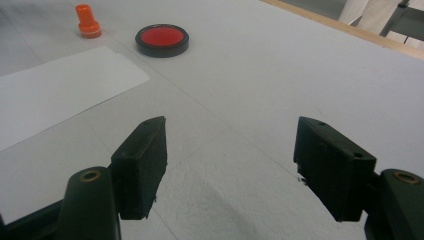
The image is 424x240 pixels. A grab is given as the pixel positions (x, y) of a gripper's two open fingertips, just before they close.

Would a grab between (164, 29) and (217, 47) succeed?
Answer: No

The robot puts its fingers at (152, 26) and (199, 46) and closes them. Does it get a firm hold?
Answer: No

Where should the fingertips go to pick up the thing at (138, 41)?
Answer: [[127, 44], [196, 41]]

